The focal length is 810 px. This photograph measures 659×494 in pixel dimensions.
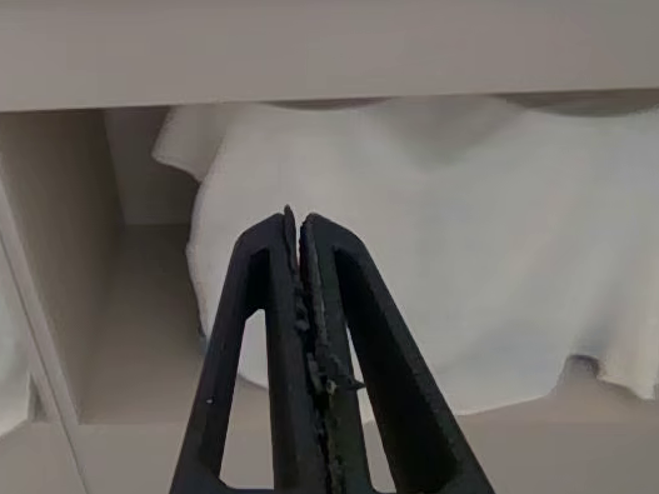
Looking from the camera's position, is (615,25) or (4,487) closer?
(615,25)

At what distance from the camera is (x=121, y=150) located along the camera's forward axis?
1.018m

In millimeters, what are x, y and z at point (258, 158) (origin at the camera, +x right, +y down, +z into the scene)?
(-67, -80, 740)

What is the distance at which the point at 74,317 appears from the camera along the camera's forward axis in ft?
2.687

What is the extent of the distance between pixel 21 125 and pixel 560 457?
651 mm

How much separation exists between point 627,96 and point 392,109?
0.200 meters

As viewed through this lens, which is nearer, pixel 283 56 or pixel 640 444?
pixel 283 56

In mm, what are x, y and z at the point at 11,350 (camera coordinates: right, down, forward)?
(-340, 110, 831)

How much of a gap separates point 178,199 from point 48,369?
0.361m

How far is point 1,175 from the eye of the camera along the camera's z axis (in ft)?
2.050

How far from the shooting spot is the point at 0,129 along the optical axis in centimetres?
61.8

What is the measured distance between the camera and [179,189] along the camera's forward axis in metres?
1.062

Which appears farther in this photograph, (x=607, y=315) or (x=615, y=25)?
(x=607, y=315)

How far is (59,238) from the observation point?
0.776 metres

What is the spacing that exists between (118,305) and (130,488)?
21.6 cm

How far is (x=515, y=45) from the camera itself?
575 mm

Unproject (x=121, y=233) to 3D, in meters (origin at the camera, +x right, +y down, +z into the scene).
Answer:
(-0.274, -0.018, 1.047)

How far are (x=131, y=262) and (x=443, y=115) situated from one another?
0.459 metres

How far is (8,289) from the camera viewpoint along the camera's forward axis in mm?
703

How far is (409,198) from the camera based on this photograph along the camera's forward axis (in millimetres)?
773

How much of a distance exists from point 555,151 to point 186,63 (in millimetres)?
354
